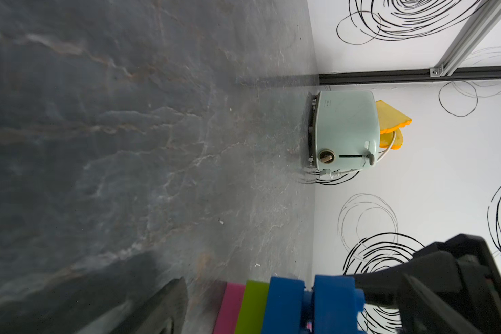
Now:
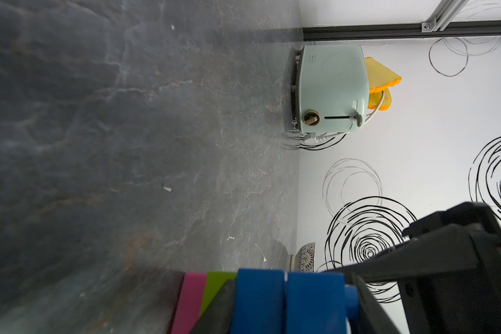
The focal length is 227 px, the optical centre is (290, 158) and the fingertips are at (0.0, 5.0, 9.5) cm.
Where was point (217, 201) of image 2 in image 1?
[250, 232]
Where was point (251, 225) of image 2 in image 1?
[272, 255]
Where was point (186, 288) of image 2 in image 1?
[227, 297]
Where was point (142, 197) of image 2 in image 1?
[208, 228]
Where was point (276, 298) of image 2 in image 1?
[298, 301]
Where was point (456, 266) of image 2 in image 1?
[441, 288]
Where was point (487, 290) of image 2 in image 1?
[467, 313]
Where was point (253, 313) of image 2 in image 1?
[284, 311]
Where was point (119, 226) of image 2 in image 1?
[196, 247]
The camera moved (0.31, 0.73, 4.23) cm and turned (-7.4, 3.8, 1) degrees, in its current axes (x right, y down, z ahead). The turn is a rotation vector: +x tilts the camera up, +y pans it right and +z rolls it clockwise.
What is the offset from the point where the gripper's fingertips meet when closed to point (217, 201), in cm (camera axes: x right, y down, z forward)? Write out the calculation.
Same point in image 1: (250, 232)
Lens distortion: small, but non-square pixels can throw off triangulation
Estimated depth ~ 16.0 cm
Right of the camera ~ -5.1 cm
Down from the camera ~ 2.8 cm
Offset = (right, down, depth) - fingertips = (-5.1, 2.8, 16.0) - (0.0, 5.0, 9.5) = (-5.1, -2.2, 6.5) cm
Would the fingertips close on that exact spot? no
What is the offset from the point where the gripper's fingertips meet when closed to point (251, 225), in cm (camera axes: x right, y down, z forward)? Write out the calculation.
Same point in image 1: (272, 255)
Lens distortion: small
With the camera's turn undone = (272, 255) rotated by (7.4, -3.8, -1) degrees = (259, 223)
Parallax in x = 259 - 251 = 8 px, too small to triangulate
Estimated depth ~ 24.2 cm
Right of the camera ~ -4.2 cm
Down from the camera ~ 6.7 cm
Offset = (right, down, depth) - fingertips = (-4.2, 6.7, 24.2) - (0.0, 5.0, 9.5) = (-4.2, 1.7, 14.7) cm
Would the fingertips close on that exact spot? no
